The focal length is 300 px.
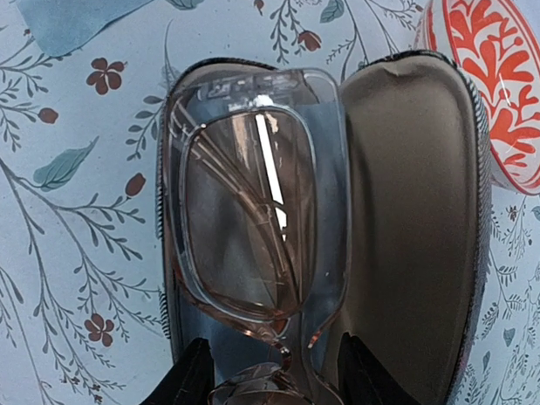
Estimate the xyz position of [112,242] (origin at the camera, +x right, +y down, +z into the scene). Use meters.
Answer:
(-0.061, 0.016, 0.104)

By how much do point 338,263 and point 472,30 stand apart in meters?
0.157

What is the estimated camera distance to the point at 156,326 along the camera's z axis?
0.359ft

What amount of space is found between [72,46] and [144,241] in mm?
90

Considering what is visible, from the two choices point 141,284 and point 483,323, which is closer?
point 141,284

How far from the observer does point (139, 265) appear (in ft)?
0.353

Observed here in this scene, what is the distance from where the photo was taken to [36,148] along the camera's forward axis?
0.306ft

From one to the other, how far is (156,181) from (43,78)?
0.229ft

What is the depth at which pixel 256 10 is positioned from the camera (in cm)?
11.9

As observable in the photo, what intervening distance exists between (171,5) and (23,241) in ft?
0.390

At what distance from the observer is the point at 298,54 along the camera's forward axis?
126 millimetres

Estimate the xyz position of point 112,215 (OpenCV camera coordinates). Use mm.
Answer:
(-61, 5, 104)

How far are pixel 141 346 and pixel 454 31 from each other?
226mm

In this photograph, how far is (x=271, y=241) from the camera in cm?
10.2

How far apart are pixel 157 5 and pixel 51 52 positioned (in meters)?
0.051

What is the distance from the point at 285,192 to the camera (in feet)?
0.334

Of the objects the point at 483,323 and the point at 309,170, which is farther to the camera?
the point at 483,323

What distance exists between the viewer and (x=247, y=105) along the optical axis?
98 millimetres

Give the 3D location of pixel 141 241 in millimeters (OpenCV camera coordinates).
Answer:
(-50, 15, 108)

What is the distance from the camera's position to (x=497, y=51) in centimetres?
12.8

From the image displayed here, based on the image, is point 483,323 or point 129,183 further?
point 483,323
